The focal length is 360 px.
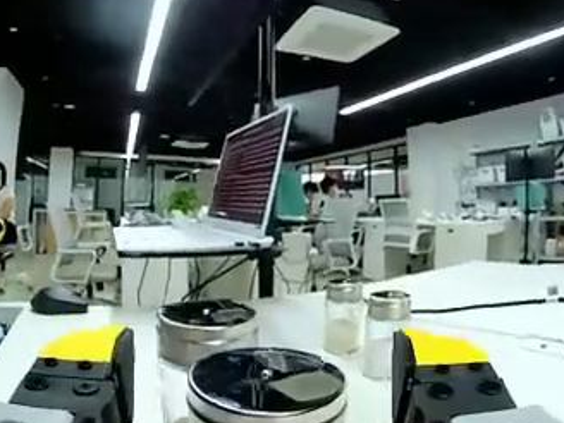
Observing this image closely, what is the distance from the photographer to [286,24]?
2982mm

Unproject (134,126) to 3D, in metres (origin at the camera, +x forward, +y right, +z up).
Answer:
(4.939, -2.171, 1.225)

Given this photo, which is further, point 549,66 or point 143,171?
point 143,171

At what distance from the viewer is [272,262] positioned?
81.1cm

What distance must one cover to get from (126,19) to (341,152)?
141.84 inches

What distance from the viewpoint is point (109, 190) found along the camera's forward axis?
16.915 feet

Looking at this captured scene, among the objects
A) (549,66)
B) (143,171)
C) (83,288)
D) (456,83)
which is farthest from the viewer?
(143,171)

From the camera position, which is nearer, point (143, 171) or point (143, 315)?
point (143, 315)

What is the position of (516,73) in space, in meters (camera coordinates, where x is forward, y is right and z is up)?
(3.665, 3.026, 1.648)

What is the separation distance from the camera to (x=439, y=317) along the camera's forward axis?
524 mm

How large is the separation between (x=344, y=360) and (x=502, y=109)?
538.1 centimetres

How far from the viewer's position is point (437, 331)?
1.525 feet

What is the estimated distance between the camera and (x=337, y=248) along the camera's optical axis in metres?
2.672

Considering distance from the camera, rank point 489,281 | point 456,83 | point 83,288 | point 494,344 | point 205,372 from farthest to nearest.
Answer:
1. point 456,83
2. point 83,288
3. point 489,281
4. point 494,344
5. point 205,372

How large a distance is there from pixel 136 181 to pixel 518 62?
211.46 inches

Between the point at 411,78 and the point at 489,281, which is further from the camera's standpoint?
the point at 411,78

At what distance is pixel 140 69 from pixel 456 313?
4.354 metres

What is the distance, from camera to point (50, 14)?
102.30 inches

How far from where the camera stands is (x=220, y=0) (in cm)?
69.1

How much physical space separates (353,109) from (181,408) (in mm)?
4927

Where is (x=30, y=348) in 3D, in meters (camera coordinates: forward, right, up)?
(0.335, -0.294, -0.175)

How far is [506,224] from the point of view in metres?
3.275

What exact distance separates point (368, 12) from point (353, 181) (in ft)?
9.294
